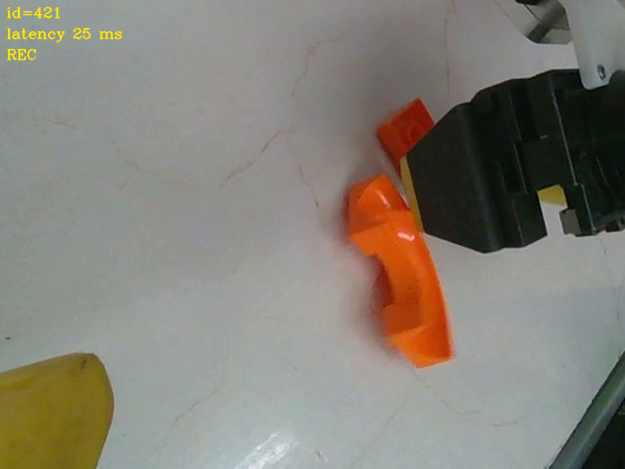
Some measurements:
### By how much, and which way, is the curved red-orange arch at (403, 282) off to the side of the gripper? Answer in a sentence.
My estimate is 1.3 cm to the right.

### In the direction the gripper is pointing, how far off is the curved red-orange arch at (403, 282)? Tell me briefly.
About 13.1 cm along the axis.

